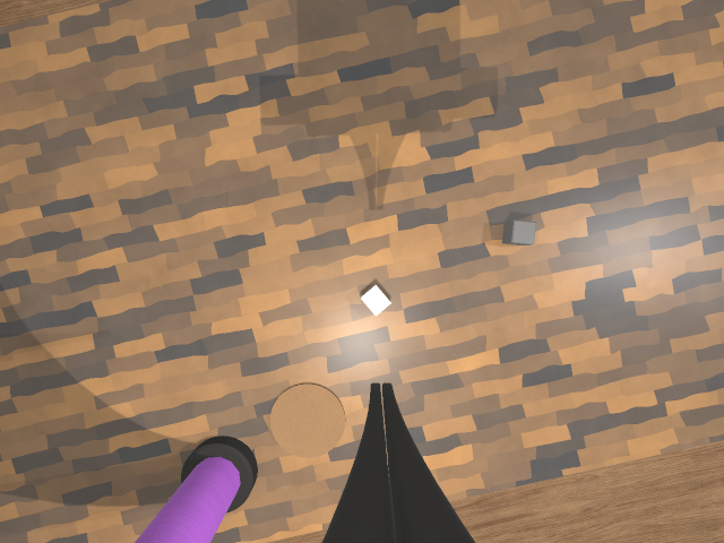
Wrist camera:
depth at the coaster at pixel (308, 420) (cm) = 39.5
camera depth of the block at pixel (376, 300) (cm) = 37.5
the coaster at pixel (308, 420) ↔ the spot at pixel (698, 98) distance (cm) = 63.3
estimated depth of the spot at pixel (316, 78) (cm) = 38.5
depth at the spot at pixel (471, 6) (cm) = 38.1
the spot at pixel (608, 199) camera depth (cm) = 38.9
the block at pixel (376, 300) distance from the spot at pixel (131, 396) (cm) = 33.9
range to the spot at pixel (629, 436) (cm) = 40.0
